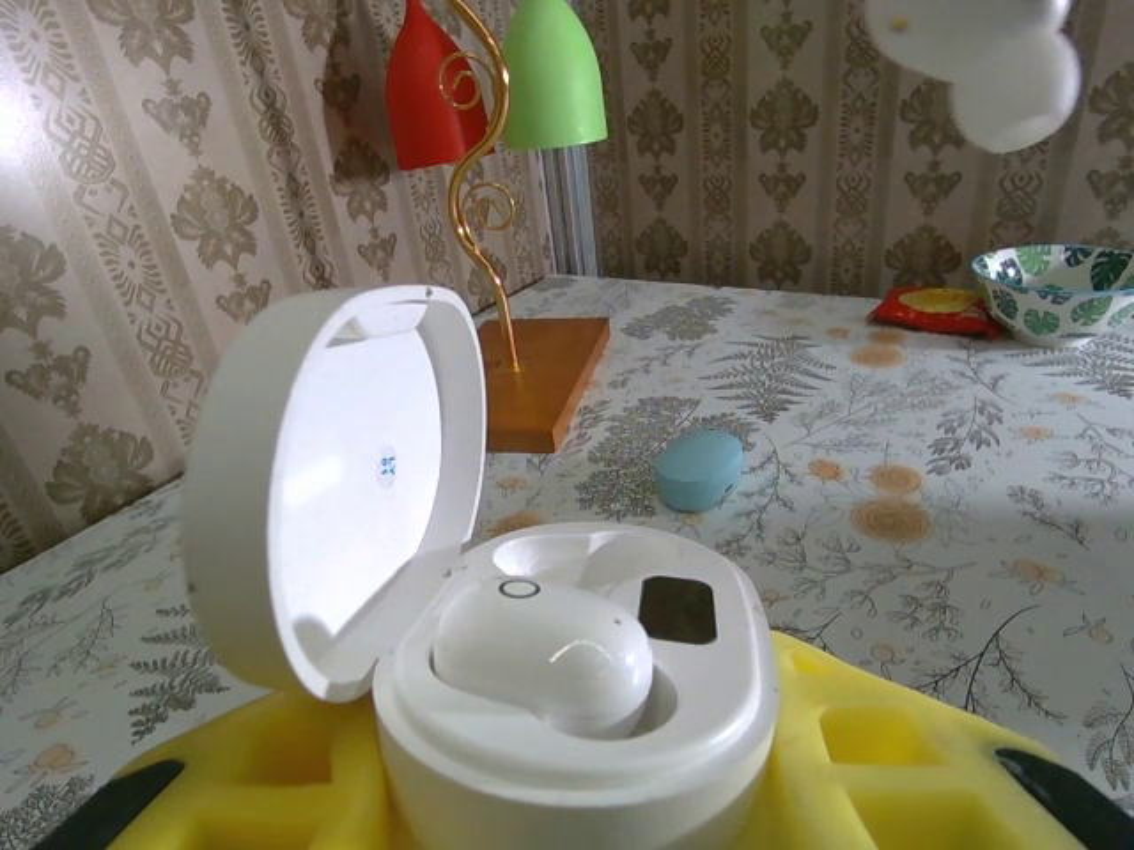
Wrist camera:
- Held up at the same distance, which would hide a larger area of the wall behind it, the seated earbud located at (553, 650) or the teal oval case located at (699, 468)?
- the teal oval case
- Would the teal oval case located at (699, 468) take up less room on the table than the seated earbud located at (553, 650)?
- no
